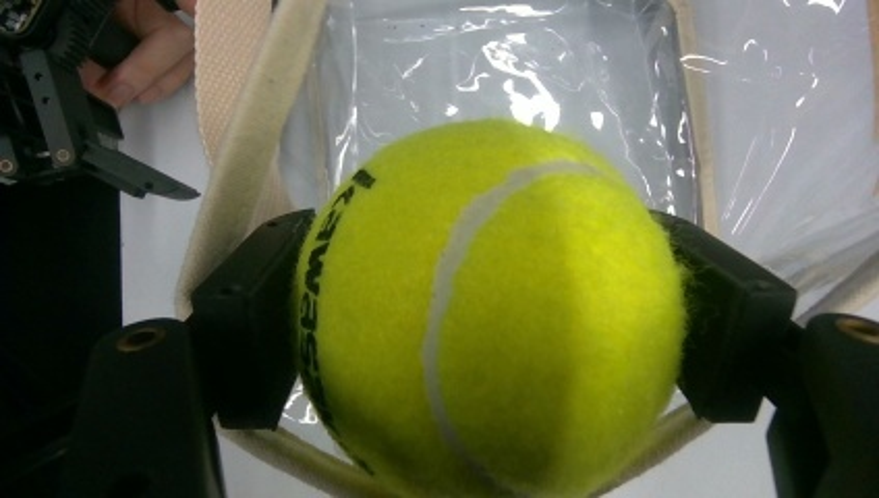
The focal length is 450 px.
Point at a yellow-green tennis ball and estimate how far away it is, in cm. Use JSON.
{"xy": [490, 295], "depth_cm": 6.1}
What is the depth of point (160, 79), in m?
0.25
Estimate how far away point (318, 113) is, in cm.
28.6
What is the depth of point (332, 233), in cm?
7.2
